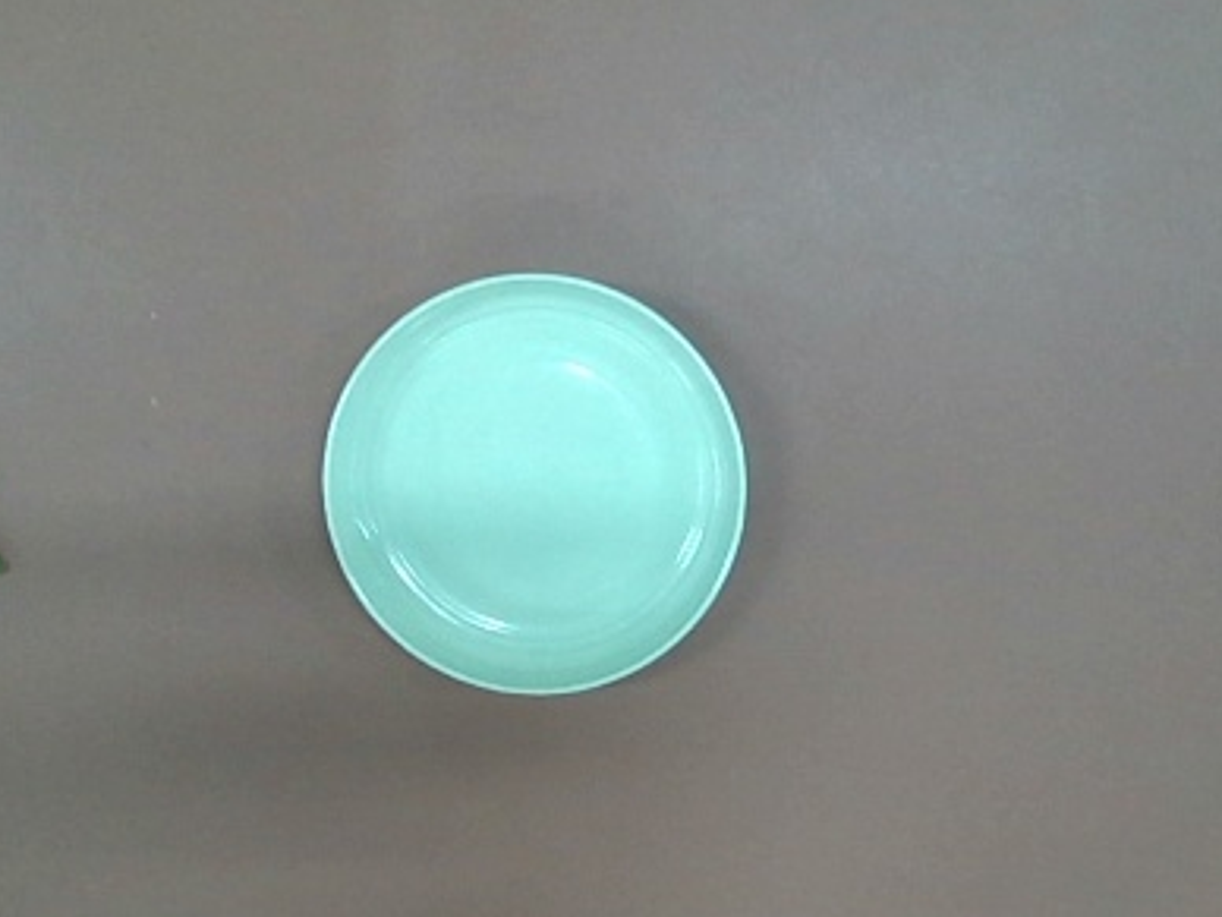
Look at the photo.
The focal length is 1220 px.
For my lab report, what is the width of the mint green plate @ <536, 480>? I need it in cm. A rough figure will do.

Around 20 cm across.

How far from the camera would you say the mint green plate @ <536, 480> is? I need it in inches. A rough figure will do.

That's 23 in.

